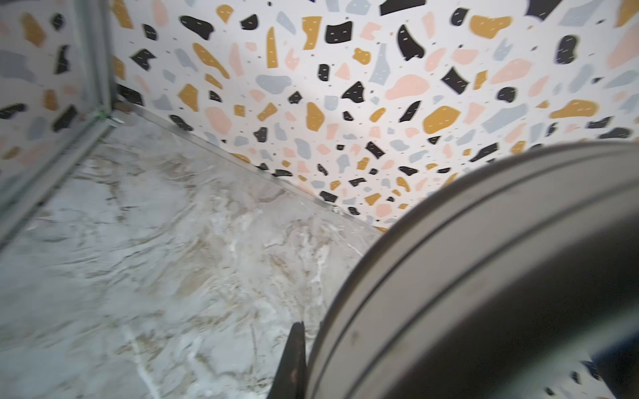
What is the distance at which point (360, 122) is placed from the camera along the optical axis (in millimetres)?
469

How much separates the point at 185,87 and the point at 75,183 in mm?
236

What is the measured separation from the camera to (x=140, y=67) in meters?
0.41

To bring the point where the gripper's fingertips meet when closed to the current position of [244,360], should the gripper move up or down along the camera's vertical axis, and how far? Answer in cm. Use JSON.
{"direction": "down", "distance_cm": 18.2}

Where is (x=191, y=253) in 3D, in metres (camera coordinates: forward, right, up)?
(0.395, -0.219, -0.072)

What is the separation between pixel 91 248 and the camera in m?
0.33

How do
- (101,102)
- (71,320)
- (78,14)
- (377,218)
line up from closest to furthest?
1. (71,320)
2. (78,14)
3. (101,102)
4. (377,218)

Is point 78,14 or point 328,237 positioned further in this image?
point 328,237

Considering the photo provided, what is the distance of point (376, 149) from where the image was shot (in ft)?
1.70

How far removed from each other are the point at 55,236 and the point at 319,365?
440mm

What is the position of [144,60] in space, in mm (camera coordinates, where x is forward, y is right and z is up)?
(401, -305, 251)

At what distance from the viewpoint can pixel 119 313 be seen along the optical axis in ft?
1.03

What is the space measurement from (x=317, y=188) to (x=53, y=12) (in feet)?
1.73

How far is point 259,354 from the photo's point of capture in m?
0.39

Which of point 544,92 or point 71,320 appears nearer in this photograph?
point 71,320

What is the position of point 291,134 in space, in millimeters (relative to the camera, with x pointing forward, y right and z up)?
(504, -53, 159)

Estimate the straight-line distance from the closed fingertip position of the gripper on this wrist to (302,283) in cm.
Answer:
40.9

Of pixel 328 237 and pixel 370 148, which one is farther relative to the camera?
pixel 328 237

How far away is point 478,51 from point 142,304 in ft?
2.08

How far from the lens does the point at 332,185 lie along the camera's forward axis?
0.62m

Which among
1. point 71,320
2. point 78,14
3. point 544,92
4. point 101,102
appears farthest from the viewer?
point 101,102

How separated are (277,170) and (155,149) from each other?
0.867ft

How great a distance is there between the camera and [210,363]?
0.34 meters

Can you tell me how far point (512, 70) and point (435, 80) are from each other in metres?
0.12

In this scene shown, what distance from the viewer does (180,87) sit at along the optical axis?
43.5cm

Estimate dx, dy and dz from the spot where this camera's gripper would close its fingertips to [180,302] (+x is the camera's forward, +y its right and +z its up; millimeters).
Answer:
(262, -214, -87)

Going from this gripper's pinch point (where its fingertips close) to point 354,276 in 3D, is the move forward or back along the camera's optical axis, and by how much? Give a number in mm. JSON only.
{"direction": "back", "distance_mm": 24}
